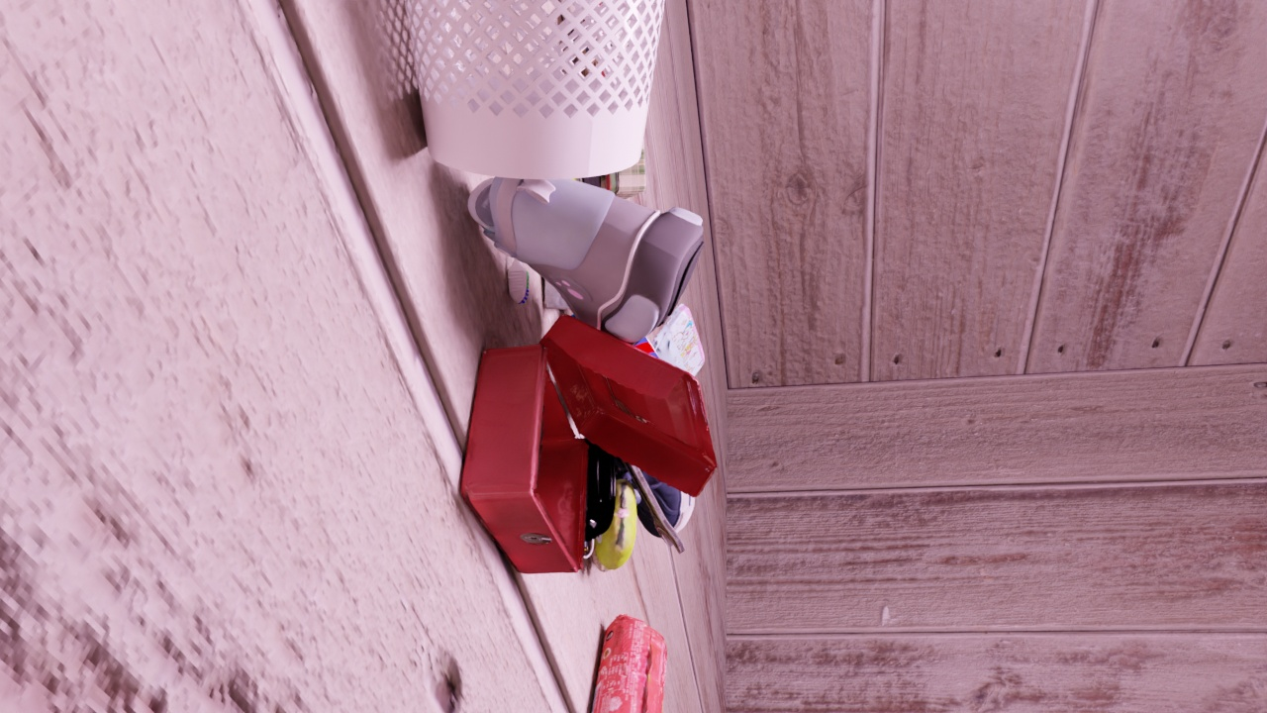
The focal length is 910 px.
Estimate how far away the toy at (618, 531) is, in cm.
95.2
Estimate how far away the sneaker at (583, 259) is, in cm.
69.0
